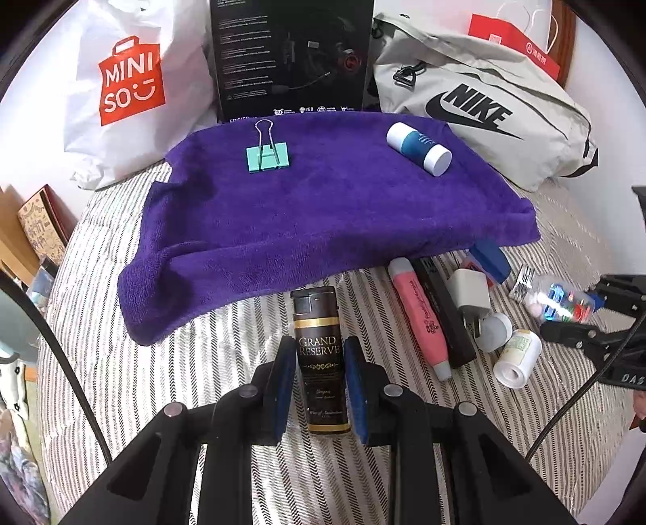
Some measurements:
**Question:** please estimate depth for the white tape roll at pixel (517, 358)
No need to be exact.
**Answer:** 11 cm

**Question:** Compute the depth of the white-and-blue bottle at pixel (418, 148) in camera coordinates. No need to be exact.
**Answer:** 23 cm

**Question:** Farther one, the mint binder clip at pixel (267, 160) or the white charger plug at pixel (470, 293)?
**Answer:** the mint binder clip

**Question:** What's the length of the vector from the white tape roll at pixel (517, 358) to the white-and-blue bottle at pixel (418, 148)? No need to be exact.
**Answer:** 22 cm

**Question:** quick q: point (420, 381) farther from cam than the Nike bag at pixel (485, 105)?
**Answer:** no

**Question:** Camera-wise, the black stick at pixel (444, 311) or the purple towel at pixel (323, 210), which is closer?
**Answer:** the black stick

